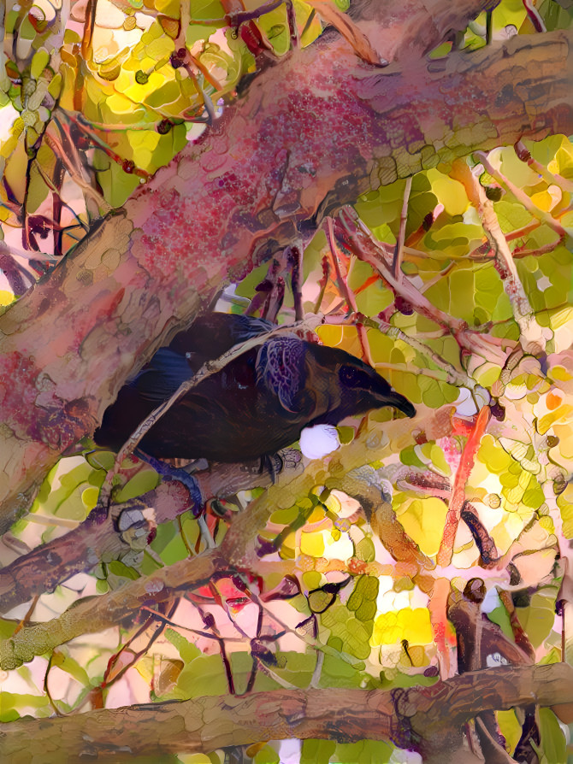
[request] How far back from the lens is the orange twig at 461,486?
[reply] About 514 millimeters
[request] open gripper how much for the bird at 243,392?
[reply] About 87 millimeters
[request] What is the distance between the bird at 243,392 and the orange twig at 461,486, measured point to point?
[reply] About 146 millimeters
